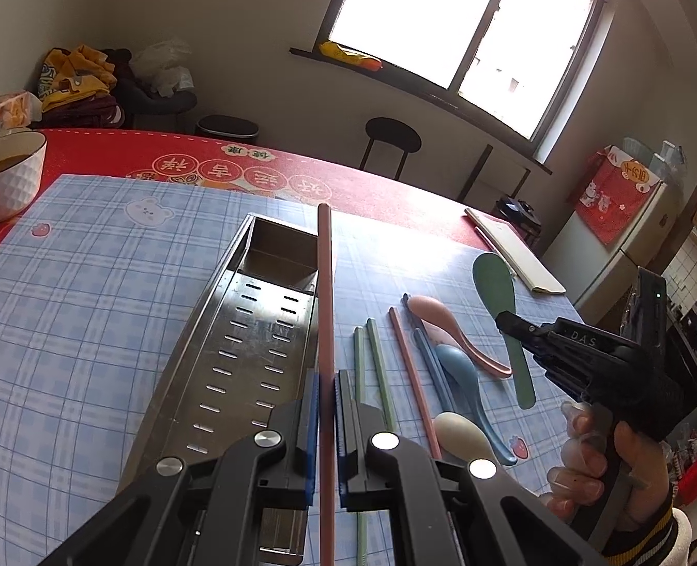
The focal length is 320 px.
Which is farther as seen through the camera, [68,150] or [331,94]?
[331,94]

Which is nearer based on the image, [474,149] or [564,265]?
[474,149]

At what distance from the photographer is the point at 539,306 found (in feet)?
1.665

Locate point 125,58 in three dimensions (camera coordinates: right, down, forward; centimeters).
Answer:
(-71.9, -77.2, 66.5)

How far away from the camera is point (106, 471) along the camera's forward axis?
0.125 m

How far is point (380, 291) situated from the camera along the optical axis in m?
0.359

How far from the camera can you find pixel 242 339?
0.797 feet

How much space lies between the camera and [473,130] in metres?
1.344

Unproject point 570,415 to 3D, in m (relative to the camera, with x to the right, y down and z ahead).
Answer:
(0.173, 0.098, 0.185)

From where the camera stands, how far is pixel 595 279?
143.8 centimetres

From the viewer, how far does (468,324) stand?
14.91 inches

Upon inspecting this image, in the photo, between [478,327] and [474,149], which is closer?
[478,327]

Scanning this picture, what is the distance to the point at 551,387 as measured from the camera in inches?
13.86

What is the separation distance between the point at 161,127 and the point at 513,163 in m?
1.693

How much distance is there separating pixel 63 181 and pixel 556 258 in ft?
7.390

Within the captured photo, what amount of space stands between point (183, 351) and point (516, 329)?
0.253 metres

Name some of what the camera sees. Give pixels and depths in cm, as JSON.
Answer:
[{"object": "perforated steel tray", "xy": [234, 345], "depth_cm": 23.6}, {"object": "pink chopstick", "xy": [325, 304], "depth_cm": 13.6}, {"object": "stool", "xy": [391, 139], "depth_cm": 122.6}, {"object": "green spoon", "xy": [500, 289], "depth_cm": 27.5}]

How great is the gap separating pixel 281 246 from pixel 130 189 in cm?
22.4
